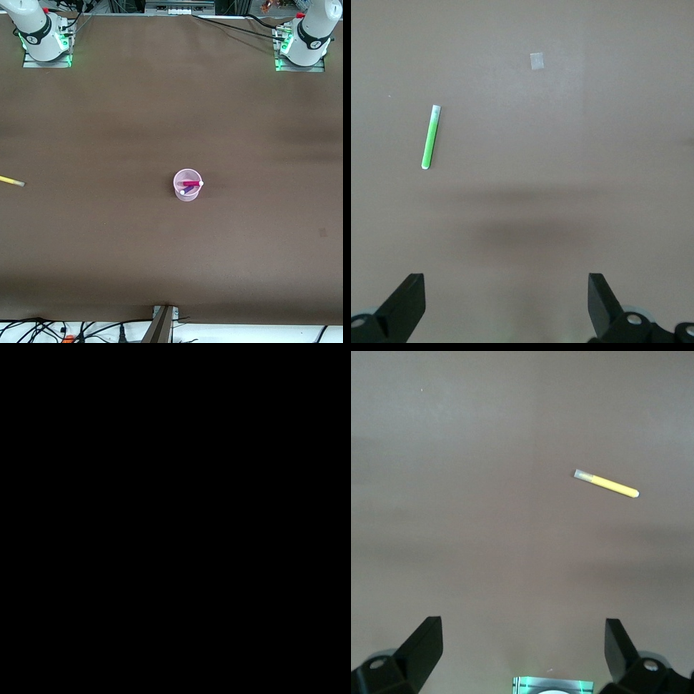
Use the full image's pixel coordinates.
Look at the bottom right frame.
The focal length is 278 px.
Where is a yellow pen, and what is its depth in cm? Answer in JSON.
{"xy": [607, 484], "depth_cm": 54.5}
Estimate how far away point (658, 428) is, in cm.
52.3
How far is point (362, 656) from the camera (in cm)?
65.5
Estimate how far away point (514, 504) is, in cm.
56.2
